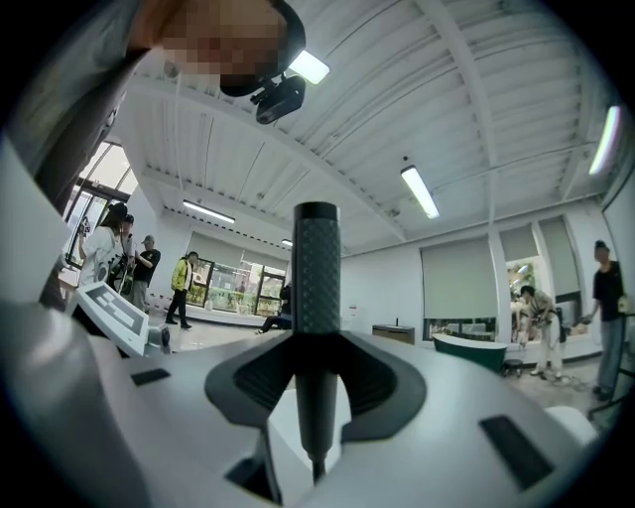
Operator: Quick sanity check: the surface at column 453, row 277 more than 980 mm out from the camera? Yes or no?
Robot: Yes.
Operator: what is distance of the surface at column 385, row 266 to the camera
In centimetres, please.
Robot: Around 362.3 cm.
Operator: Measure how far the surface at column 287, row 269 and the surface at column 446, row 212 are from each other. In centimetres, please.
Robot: Around 501.3 cm.
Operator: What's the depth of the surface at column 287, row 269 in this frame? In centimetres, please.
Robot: Around 549.0 cm.
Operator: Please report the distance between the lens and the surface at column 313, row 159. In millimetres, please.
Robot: Around 1647 mm.
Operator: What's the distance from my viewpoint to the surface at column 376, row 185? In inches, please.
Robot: Around 80.6 in.
